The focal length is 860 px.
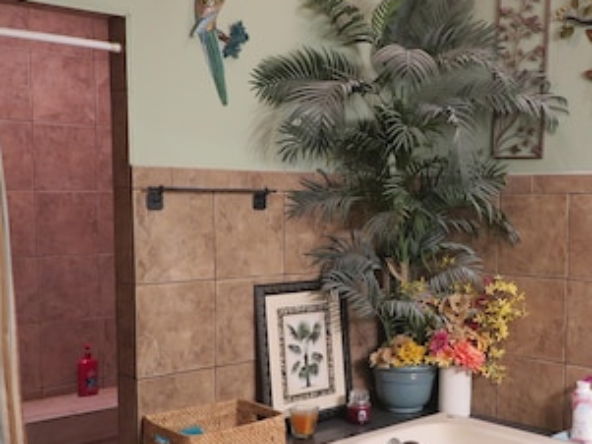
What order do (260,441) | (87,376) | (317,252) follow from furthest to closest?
(87,376) → (317,252) → (260,441)

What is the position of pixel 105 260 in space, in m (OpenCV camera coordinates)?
(-0.99, 0.21, 4.58)

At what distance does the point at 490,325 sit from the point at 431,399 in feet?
1.37

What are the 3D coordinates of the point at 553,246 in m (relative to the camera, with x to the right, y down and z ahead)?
(0.94, 0.09, 3.07)

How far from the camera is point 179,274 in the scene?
2933 millimetres

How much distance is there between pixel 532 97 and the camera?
299cm

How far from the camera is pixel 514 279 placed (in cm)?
321

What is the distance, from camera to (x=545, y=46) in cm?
310

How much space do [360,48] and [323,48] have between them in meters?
0.18

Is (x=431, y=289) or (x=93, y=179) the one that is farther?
(x=93, y=179)

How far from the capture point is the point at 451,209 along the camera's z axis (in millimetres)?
3377

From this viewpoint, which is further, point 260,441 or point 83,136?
point 83,136

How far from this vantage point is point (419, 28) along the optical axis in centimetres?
330

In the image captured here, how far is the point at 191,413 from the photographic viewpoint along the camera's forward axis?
9.63ft

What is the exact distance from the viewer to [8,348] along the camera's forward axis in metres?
2.59

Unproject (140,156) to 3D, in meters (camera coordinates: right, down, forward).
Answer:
(-0.49, -0.21, 2.85)

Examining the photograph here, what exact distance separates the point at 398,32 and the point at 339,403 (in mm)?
1451

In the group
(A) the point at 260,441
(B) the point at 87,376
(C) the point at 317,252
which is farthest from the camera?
(B) the point at 87,376

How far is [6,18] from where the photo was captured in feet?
14.1

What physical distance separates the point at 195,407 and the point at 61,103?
2118mm

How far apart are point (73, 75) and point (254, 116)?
5.73 ft

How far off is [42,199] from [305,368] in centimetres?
186

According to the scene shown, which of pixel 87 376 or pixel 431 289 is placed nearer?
pixel 431 289
